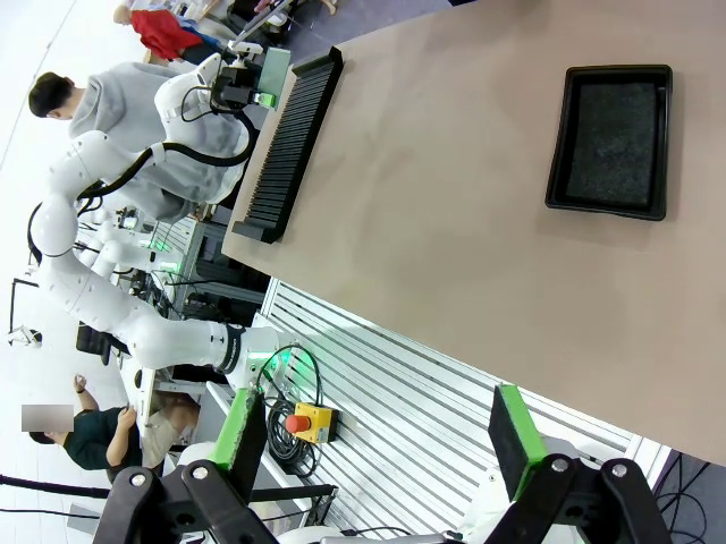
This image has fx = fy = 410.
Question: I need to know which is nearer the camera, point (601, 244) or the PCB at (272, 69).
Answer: point (601, 244)

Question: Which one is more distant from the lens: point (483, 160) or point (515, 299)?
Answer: point (483, 160)

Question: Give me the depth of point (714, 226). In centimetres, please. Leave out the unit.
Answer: 29.4

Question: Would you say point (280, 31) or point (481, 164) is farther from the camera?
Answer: point (280, 31)

